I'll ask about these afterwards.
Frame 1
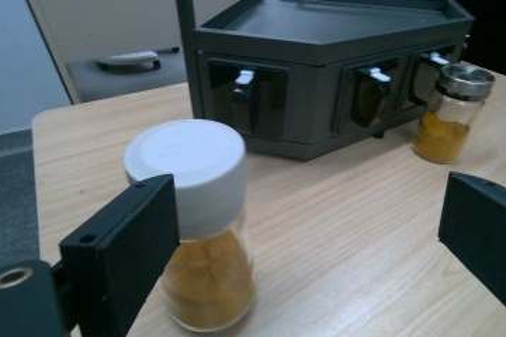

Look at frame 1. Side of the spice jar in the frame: right.
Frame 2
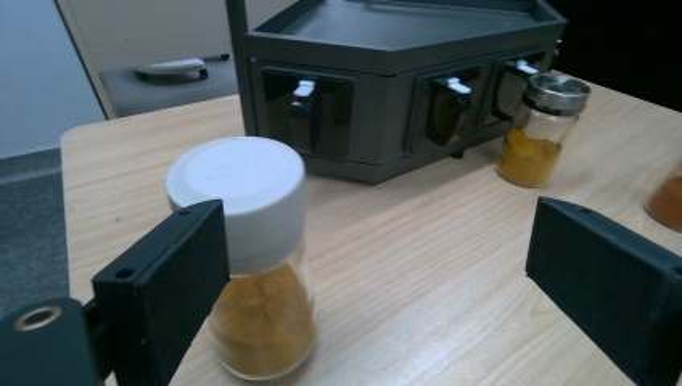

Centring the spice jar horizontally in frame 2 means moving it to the left.
